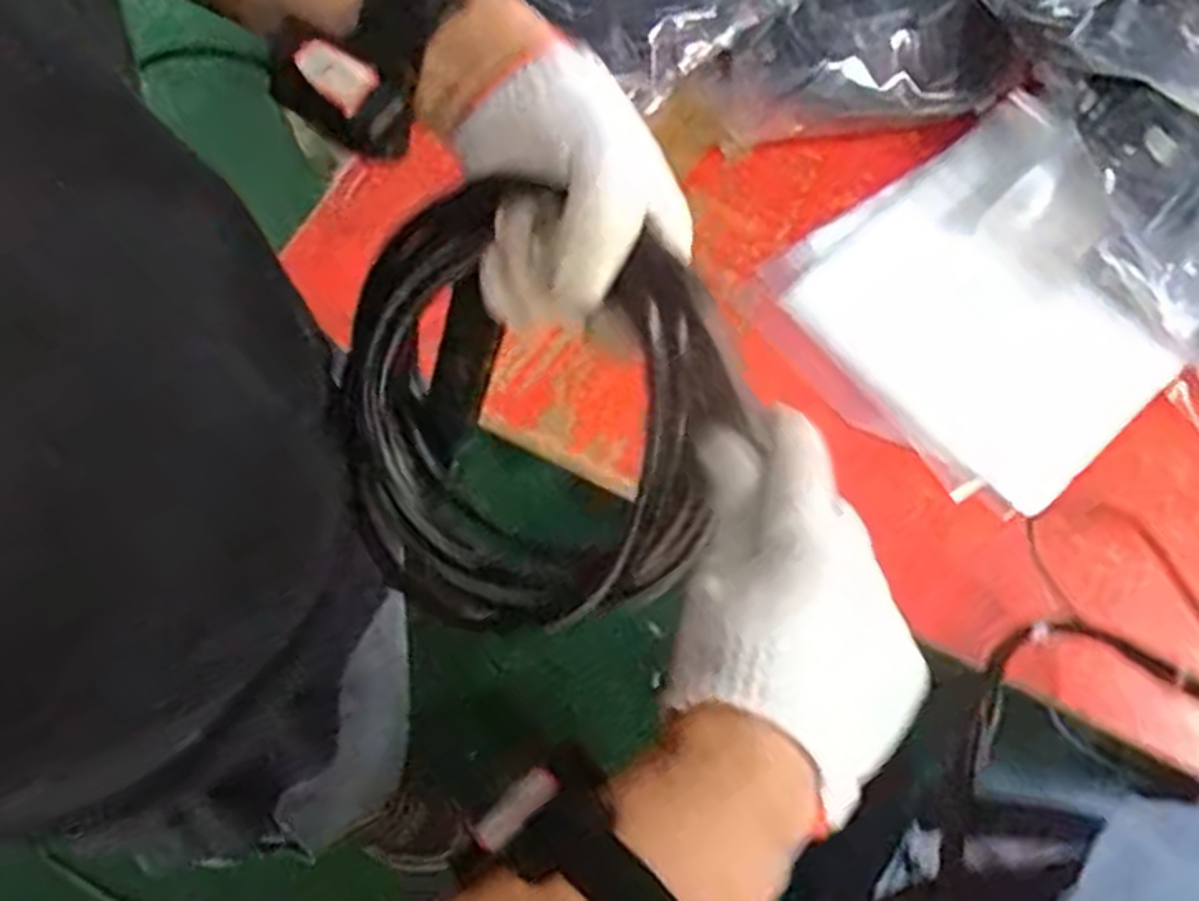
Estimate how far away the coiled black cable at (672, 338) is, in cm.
49.6
